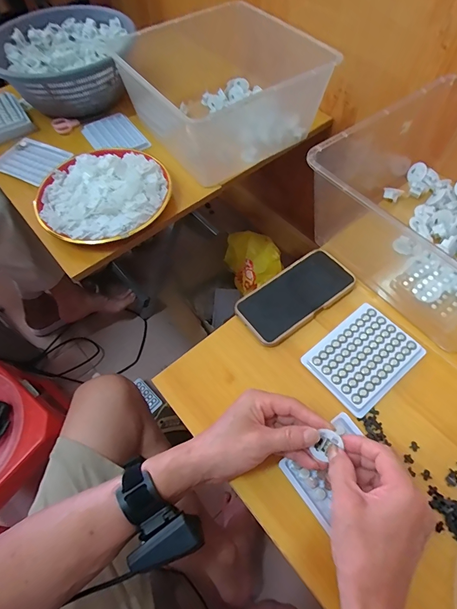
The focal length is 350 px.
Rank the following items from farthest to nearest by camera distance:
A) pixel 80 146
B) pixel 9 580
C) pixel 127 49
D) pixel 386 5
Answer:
pixel 80 146 → pixel 127 49 → pixel 386 5 → pixel 9 580

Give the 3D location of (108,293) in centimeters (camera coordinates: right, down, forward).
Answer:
(-35.6, -3.4, 104.9)

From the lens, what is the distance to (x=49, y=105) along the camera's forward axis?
1.914 ft

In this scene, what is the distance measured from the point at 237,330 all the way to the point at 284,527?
0.228 meters

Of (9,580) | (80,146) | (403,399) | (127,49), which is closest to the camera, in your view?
(9,580)

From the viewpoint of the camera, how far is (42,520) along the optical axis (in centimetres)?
32.0

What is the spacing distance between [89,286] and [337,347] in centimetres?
79.7

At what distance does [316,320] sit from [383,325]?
0.083 meters

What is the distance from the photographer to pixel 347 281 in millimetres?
484

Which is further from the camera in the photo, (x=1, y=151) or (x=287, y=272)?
(x=1, y=151)

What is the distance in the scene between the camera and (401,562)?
0.856ft

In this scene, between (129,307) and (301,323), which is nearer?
(301,323)

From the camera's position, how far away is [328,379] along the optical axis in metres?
0.423

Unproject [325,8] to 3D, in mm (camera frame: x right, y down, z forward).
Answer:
(155, -472, 562)

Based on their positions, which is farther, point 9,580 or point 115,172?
point 115,172

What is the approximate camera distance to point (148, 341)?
103.0 cm

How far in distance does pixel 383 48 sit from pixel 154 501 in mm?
678

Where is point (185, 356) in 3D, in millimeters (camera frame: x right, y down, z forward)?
(-55, 67, 455)

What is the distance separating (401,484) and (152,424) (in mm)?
417

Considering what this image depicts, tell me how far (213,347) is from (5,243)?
0.423 metres

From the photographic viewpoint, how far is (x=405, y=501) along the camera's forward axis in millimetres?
270

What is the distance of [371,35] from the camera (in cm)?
53.4

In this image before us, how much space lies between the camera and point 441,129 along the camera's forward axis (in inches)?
20.92
